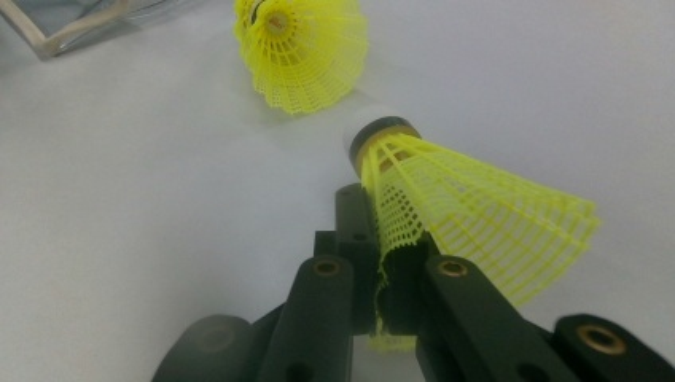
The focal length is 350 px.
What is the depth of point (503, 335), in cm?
5.2
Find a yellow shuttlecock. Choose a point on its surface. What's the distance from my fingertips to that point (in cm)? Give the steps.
Where the fingertips would meet: at (364, 210), depth: about 11.2 cm
Yellow shuttlecock: at (301, 35), depth: about 20.7 cm
Ahead = object depth - fingertip depth = 20.7 - 11.2 = 9.5 cm
Right of the fingertips: about -3.0 cm
Down from the fingertips: about -9.9 cm
Distance = sqrt(ahead^2 + right^2 + down^2) = sqrt(9.5^2 + (-3.0)^2 + (-9.9)^2) = 14.0 cm
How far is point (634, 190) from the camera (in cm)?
15.4
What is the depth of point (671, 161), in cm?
16.2
